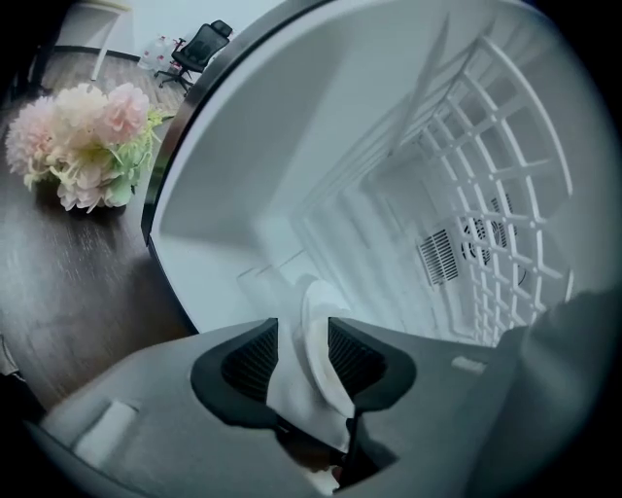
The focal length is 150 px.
For this image, determine the depth of the point at (404, 362). Report lengths in centimeters. Tell me briefly.
=> 4.7 centimeters.
What's the range from the camera to the point at (305, 229) (centimeters)? Tell me briefly.
=> It's roughly 23.9 centimeters from the lens.
How far is the point at (275, 266) from where the picture was taken (centimeters)? Tell me briefly.
=> About 14.5 centimeters.
From where this photo was taken, how far away is the point at (360, 254) (centimeters)? Tell me briefly.
=> Its depth is about 23.1 centimeters.
what depth is the point at (188, 206) at
Report lengths in centimeters. Tell me briefly.
=> Depth: 6.3 centimeters.
Next, the distance between the point at (357, 197) and the point at (404, 362). Report lengths in centimeters. Tell me briefly.
=> approx 21.0 centimeters
